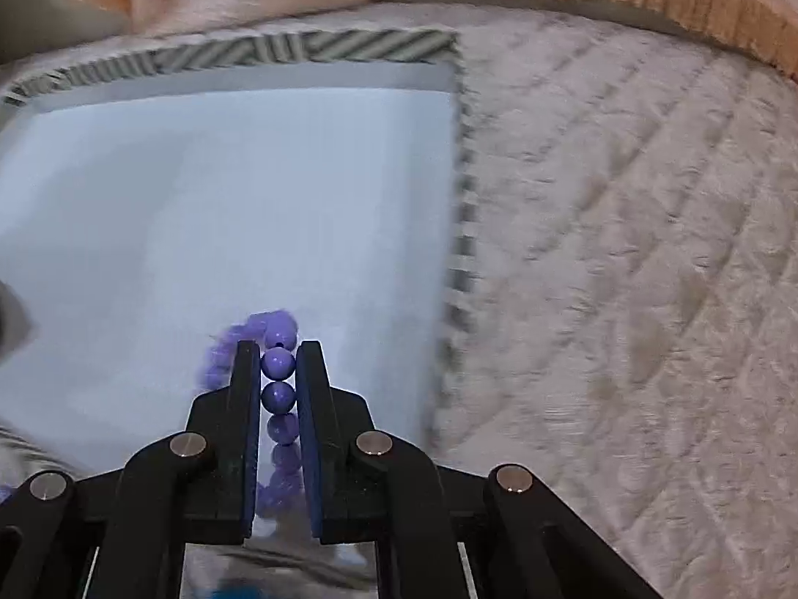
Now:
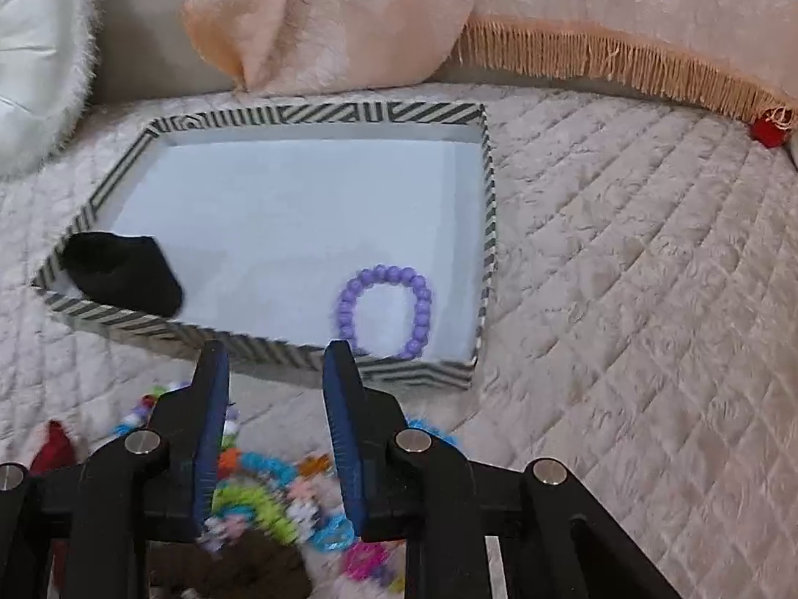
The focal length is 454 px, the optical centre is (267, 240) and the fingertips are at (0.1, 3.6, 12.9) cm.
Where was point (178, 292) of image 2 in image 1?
out of view
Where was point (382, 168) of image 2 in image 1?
[295, 135]
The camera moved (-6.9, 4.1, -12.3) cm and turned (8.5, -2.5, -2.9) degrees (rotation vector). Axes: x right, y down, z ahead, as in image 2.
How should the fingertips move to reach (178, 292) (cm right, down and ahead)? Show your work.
In image 1: out of view, so can't triangulate
Depth ≈ 31.7 cm
Right of the camera = (x - centre x) × depth / focal length = (178 - 267) × 31.7 / 454 = -6.2 cm
Down from the camera = (y - centre y) × depth / focal length = (292 - 240) × 31.7 / 454 = 3.6 cm
From the fingertips = (right, down, depth) - fingertips = (-6.2, 3.6, 31.7) - (0.1, 3.6, 12.9) = (-6.3, 0.0, 18.8) cm
Between the fingers? no
